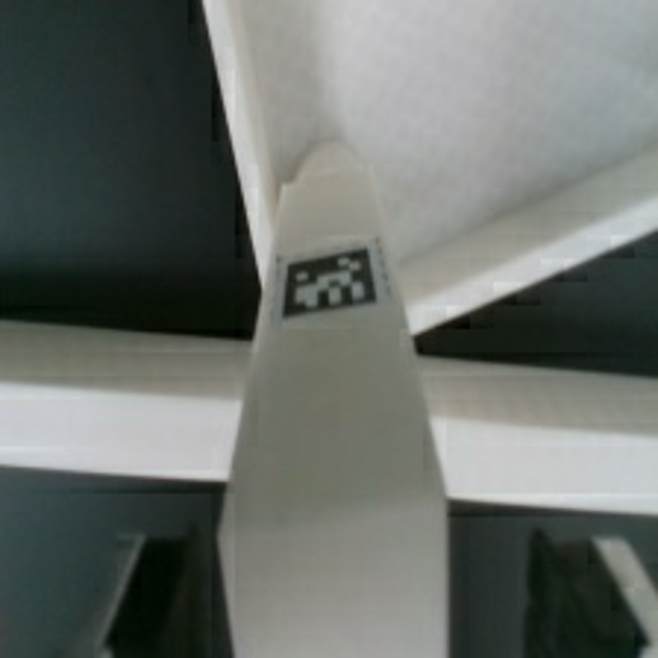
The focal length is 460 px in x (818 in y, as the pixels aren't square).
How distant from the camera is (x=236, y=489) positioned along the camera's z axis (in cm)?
6.7

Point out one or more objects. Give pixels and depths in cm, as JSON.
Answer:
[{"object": "white panel", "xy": [471, 104], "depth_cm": 17.5}]

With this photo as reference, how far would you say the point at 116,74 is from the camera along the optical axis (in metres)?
0.173

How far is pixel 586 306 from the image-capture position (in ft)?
0.650

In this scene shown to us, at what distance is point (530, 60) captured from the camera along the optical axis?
0.564 feet

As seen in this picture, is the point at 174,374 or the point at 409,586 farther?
the point at 174,374

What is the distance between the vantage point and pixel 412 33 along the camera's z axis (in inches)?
6.66

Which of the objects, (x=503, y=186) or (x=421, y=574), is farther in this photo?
(x=503, y=186)

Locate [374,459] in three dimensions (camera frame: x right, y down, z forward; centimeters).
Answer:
(0.6, 1.1, 6.7)

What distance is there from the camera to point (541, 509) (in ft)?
0.728

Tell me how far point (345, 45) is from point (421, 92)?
30mm

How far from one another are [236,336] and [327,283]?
0.104 m

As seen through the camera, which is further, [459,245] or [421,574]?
[459,245]

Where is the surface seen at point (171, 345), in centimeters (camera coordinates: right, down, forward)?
(-6.6, 0.5, 19.0)

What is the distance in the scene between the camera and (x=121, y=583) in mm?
75

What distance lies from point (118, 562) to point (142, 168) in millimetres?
122

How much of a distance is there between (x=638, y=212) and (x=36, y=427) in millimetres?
218

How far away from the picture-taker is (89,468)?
0.177 metres
